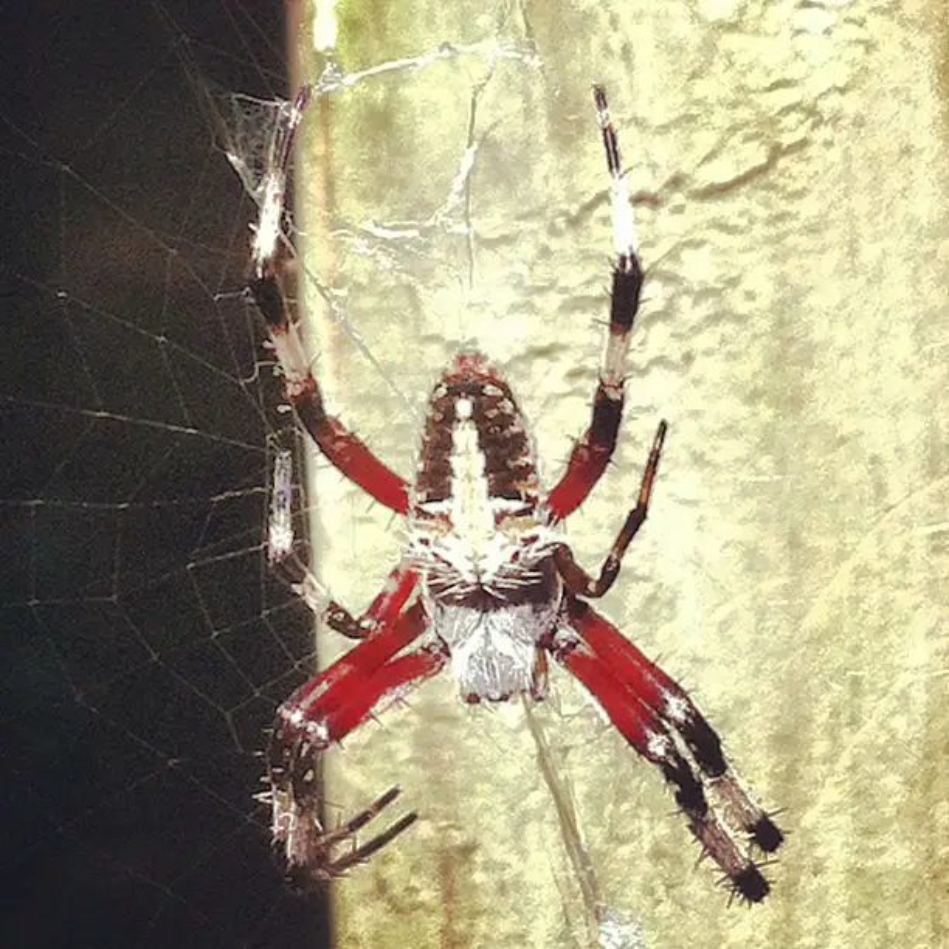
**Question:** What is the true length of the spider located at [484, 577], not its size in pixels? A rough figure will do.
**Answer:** 0.04 m.

